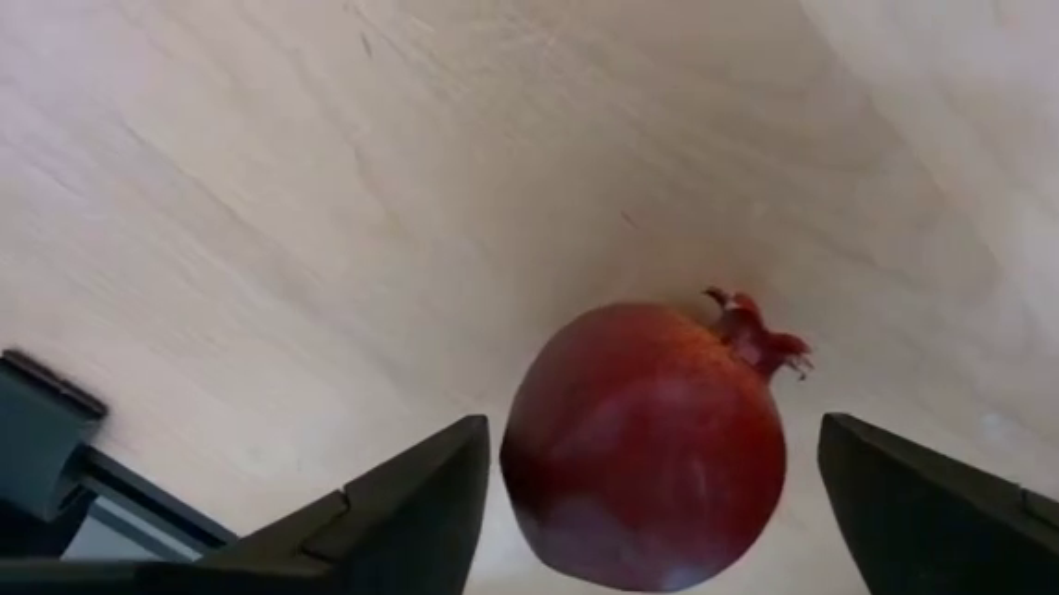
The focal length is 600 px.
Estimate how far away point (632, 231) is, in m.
0.105
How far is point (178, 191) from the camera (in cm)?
11.3
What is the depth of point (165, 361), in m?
0.138
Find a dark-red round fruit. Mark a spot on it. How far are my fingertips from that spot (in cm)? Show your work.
Where the fingertips would meet: at (653, 437), depth ≈ 10.9 cm
Dark-red round fruit: at (644, 453), depth ≈ 8.2 cm
Ahead = object depth − fingertip depth = 8.2 − 10.9 = -2.7 cm
Right of the fingertips ≈ -0.4 cm
Down from the fingertips ≈ -0.2 cm
Straight-line distance = √(ahead² + right² + down²) = √((-2.7)² + (-0.4)² + (-0.2)²) = 2.7 cm
